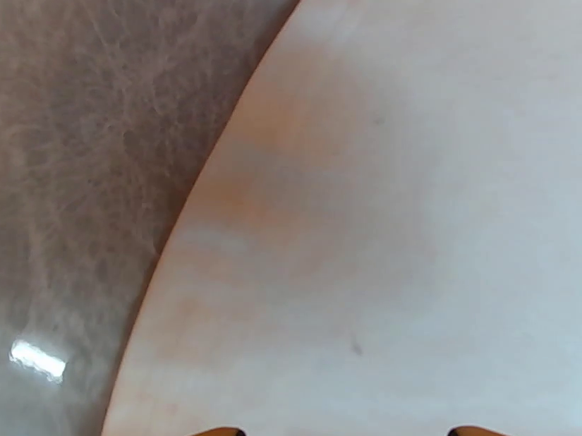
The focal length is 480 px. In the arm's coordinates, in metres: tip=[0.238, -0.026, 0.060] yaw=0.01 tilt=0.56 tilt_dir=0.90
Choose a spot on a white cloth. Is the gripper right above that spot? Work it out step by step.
White cloth: at (492, 188)
Where the gripper would land: (245, 341)
Gap right in the image ≈ 0.095 m
Gap up in the image ≈ 0.047 m
Image right, in the arm's axes = (cos(yaw), sin(yaw)) = (cos(0.01), sin(0.01)) = (1.000, 0.010)
Image up, in the arm's axes = (-sin(yaw), cos(yaw)) = (-0.010, 1.000)
Move = gap right · image right + gap up · image up = 0.095 · (1.000, 0.010) + 0.047 · (-0.010, 1.000) = (0.095, 0.048) m
Target = tip + move = (0.238, -0.026) + (0.095, 0.048) = (0.333, 0.022) m
Length of the move = √(0.095² + 0.048²) = 0.106 m
Lined up (within 0.02 m)? 0.106 ≥ 0.02, so no
